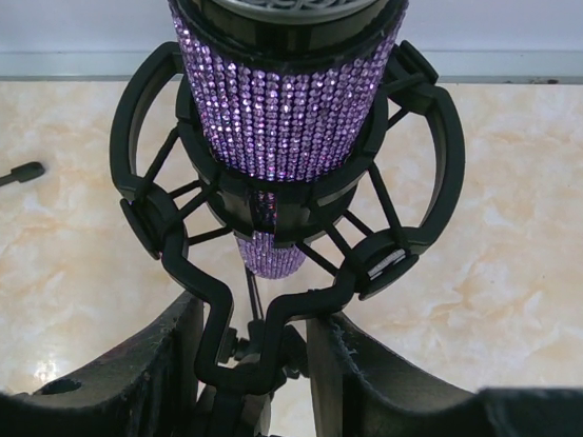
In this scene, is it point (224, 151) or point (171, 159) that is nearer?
point (224, 151)

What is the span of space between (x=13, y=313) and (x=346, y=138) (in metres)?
0.330

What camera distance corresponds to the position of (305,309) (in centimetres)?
12.0

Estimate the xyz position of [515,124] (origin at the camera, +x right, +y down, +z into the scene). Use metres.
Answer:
(0.169, -0.071, 0.355)

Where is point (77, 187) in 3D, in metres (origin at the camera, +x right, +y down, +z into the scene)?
(-0.168, -0.024, 0.349)

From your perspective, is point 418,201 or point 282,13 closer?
point 282,13

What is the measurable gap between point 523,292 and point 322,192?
27.2cm

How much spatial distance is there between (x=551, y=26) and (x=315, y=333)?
0.349m

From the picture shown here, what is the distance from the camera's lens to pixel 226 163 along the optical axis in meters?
0.115

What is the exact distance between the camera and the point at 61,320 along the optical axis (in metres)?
0.328

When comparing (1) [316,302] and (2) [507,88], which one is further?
(2) [507,88]

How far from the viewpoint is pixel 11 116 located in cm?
36.1

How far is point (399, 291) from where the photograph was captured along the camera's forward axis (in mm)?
331

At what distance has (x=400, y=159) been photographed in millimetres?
350

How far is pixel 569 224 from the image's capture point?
13.37 inches

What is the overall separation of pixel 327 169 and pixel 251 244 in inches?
2.07

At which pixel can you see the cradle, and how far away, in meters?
(138, 195), 0.126 meters

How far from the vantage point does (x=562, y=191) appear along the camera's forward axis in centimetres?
34.5
